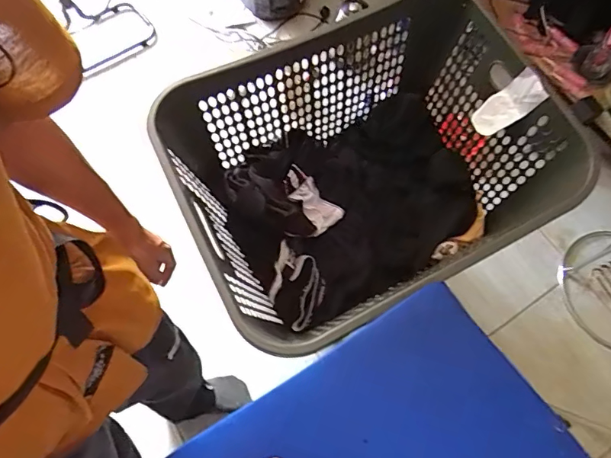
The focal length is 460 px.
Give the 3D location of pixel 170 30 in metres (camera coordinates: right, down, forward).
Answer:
(-0.505, -0.745, 1.720)

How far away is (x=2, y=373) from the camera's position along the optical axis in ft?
0.945

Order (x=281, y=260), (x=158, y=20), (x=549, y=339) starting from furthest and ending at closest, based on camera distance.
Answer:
(x=158, y=20), (x=549, y=339), (x=281, y=260)

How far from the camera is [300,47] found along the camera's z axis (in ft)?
2.420

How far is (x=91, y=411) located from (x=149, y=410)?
2.264 feet

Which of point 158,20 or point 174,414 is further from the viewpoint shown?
point 158,20

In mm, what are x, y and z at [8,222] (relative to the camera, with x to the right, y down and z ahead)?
(-174, -4, 280)

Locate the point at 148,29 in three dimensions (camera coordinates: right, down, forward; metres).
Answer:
(-0.590, -0.753, 1.730)

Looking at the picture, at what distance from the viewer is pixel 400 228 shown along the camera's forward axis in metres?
0.861

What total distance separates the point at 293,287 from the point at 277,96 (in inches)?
13.57

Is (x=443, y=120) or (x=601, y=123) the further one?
(x=601, y=123)

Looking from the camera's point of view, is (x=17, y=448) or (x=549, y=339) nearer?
(x=17, y=448)

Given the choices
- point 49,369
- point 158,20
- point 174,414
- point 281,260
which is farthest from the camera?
point 158,20

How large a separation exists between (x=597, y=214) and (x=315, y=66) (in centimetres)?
112.5

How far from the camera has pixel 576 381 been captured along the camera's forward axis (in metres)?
1.252

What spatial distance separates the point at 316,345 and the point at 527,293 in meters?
1.010

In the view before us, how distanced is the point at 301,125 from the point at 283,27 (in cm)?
100.6

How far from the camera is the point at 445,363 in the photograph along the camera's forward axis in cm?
53.9

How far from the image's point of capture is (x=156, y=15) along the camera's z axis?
1737 millimetres

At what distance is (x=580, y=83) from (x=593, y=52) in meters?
0.107

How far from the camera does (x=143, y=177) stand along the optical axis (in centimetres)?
172.2

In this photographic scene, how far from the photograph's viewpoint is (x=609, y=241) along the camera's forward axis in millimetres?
1385

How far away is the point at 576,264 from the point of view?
1377 mm
